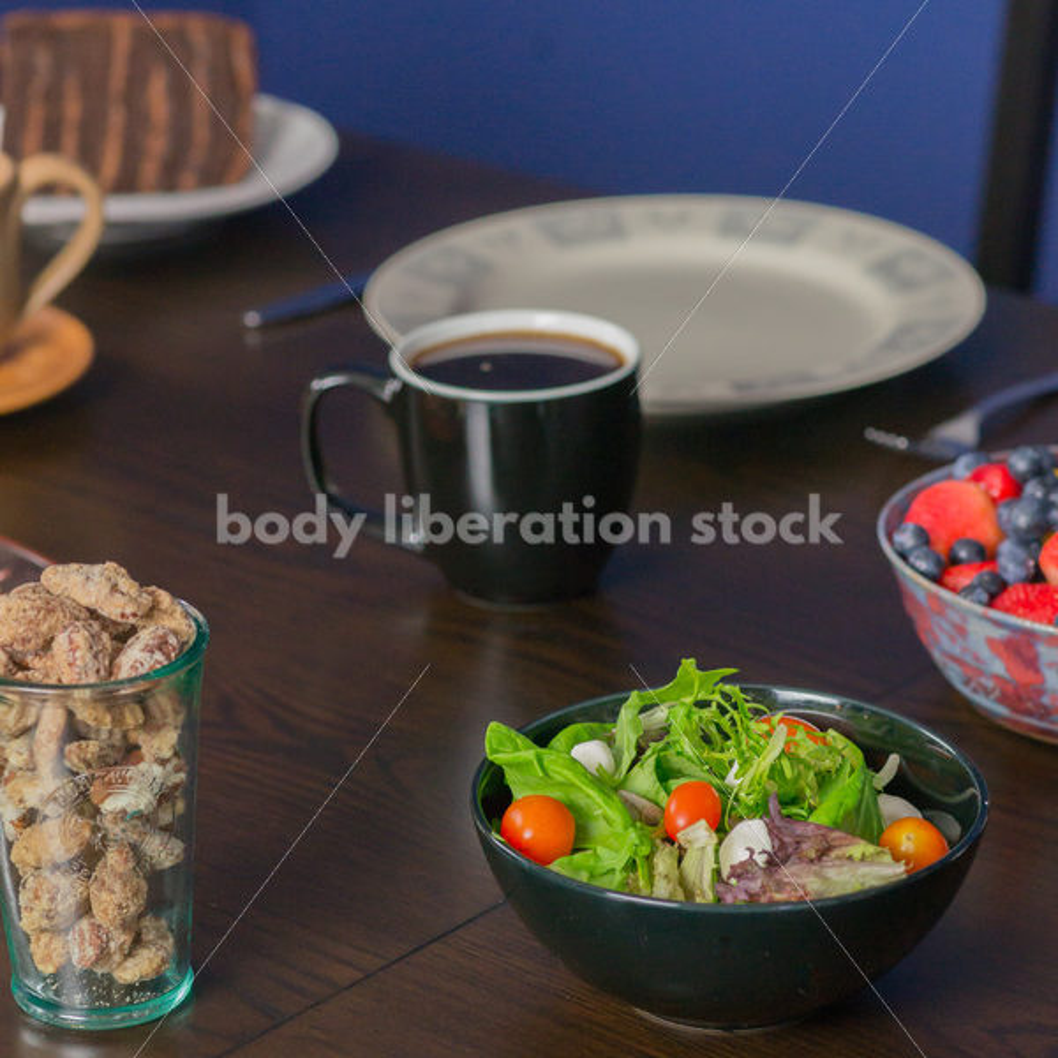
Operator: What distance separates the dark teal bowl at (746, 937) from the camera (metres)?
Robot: 0.717 m
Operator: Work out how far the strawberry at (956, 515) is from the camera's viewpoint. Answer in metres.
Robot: 0.926 m
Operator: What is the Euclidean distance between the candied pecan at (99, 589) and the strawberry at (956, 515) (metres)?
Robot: 0.321 m
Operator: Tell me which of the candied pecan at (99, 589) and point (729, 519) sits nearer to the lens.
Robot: the candied pecan at (99, 589)
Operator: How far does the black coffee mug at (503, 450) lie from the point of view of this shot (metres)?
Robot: 0.977 m
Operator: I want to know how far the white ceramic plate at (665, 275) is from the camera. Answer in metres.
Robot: 1.309 m
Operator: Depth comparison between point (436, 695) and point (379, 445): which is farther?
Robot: point (379, 445)
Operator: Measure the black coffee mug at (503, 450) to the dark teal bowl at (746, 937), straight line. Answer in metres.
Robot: 0.302 m
